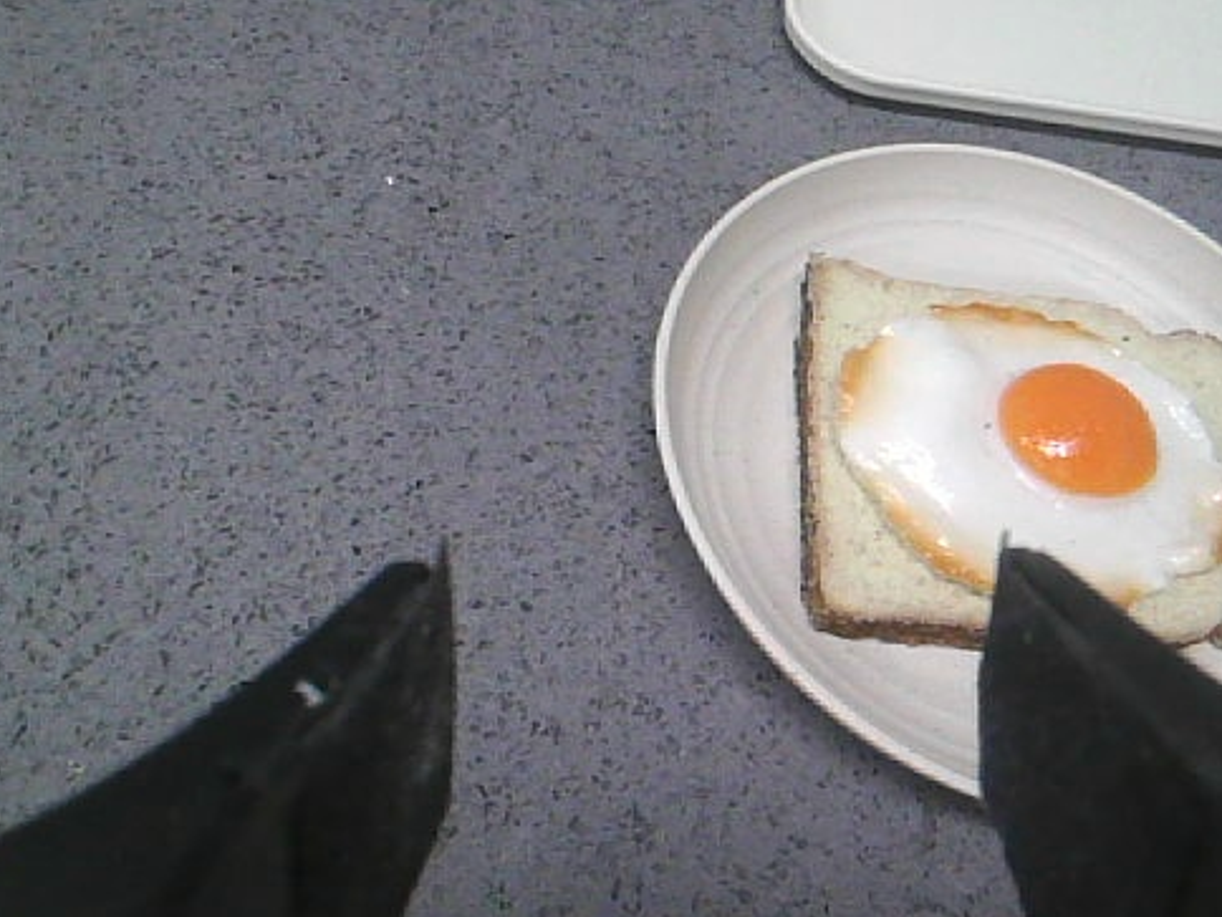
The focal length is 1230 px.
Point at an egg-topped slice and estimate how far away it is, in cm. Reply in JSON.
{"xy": [990, 420], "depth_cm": 31.6}
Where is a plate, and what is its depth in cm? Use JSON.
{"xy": [950, 213], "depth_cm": 37.9}
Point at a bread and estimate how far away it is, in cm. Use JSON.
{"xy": [867, 579], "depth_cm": 29.1}
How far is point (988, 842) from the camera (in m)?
0.278
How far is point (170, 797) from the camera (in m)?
0.074
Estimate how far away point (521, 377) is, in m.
0.324
